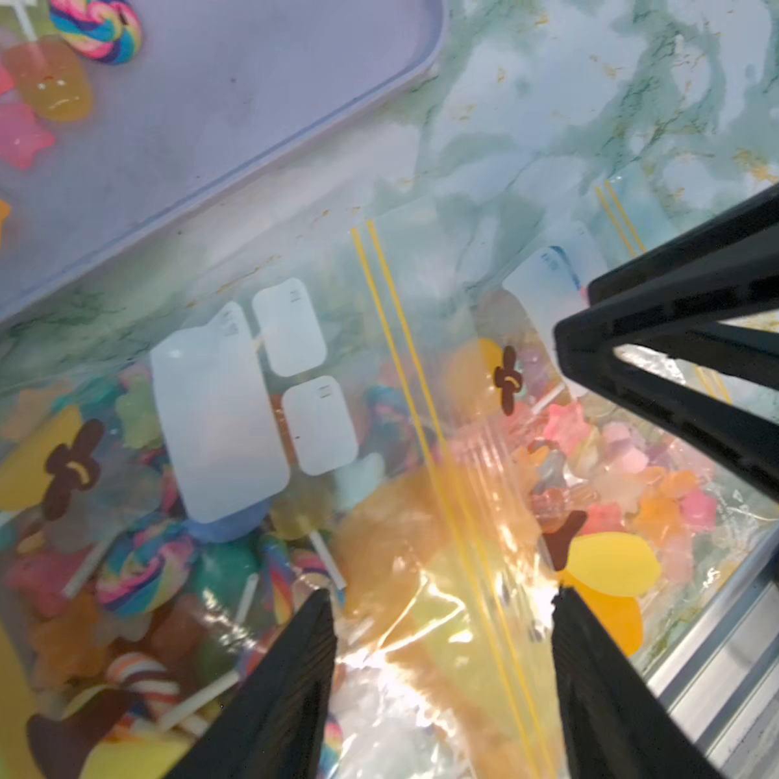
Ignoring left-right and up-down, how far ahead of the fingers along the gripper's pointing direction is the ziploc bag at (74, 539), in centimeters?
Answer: 2.5 centimeters
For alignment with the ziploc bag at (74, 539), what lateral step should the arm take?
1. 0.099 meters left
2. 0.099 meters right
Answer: 1
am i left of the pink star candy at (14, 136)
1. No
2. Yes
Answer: 1
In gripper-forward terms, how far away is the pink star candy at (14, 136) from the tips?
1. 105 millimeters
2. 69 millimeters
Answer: 1
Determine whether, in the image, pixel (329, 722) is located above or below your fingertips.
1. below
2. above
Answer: 1
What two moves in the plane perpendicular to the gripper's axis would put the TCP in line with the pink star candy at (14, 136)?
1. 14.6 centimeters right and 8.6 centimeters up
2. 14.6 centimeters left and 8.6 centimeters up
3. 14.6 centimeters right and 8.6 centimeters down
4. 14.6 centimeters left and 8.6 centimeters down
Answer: 2
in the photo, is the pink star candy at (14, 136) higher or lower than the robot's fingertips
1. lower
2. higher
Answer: 2
